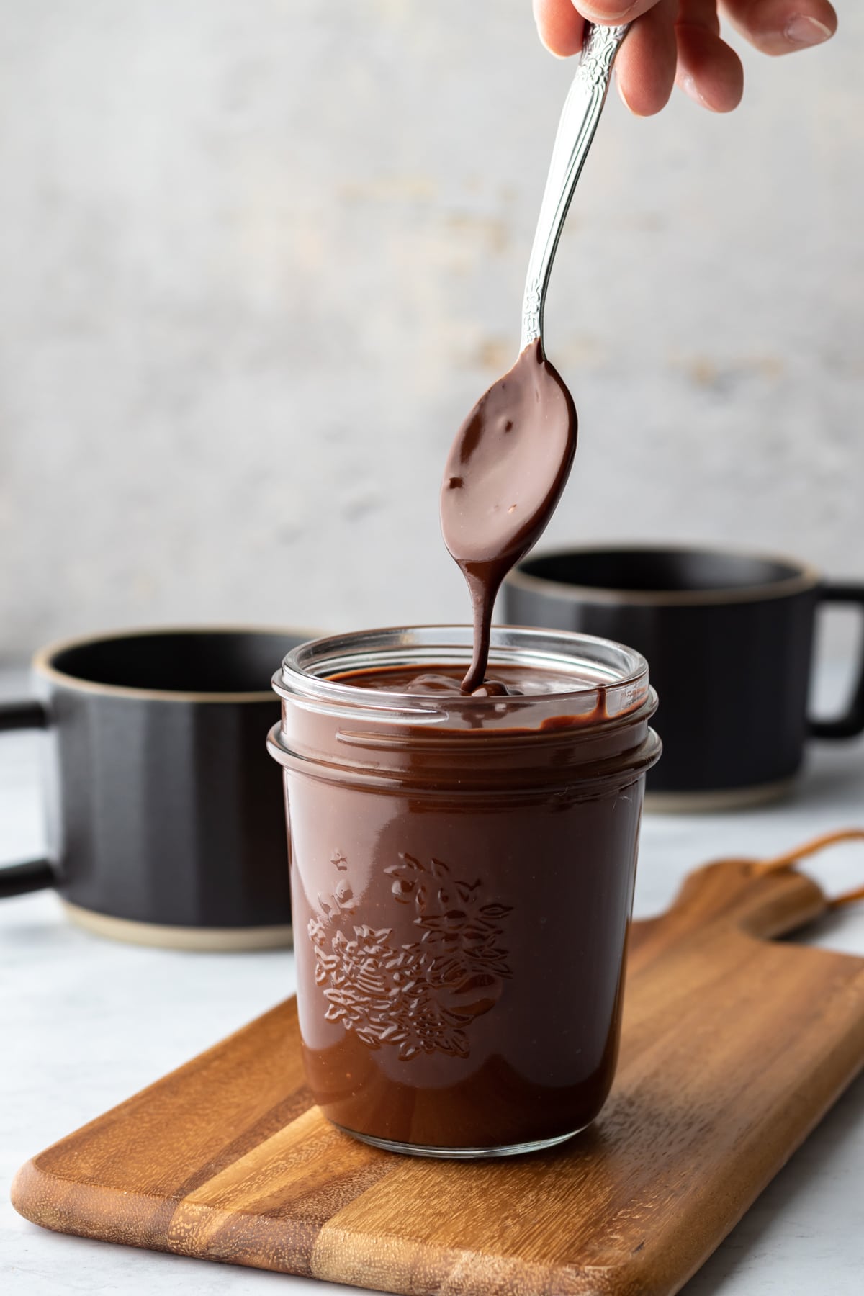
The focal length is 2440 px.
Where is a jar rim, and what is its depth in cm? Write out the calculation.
Position in the image: (457, 651)
Endpoints: (276, 672), (646, 672)
Apparent size = 646 − 276 = 370 px
Physical size ≈ 7.2 cm
Depth = focal length × physical size ÷ apparent size = 2440 × 7.2 ÷ 370 = 47.5 cm
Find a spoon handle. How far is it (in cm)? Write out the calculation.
Position in the image: (569, 165)
Endpoints: (520, 349), (605, 27)
Apparent size = √((605 − 520)² + (349 − 27)²) = 333 px
Physical size ≈ 6.4 cm
Depth = focal length × physical size ÷ apparent size = 2440 × 6.4 ÷ 333 = 46.9 cm
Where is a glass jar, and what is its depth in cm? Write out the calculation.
Position in the image: (464, 883)
Endpoints: (456, 1155), (468, 630)
Apparent size = √((468 − 456)² + (1155 − 630)²) = 525 px
Physical size ≈ 9.5 cm
Depth = focal length × physical size ÷ apparent size = 2440 × 9.5 ÷ 525 = 44.2 cm
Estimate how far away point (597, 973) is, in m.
0.450
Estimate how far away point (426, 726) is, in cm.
43.2
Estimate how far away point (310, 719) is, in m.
0.449
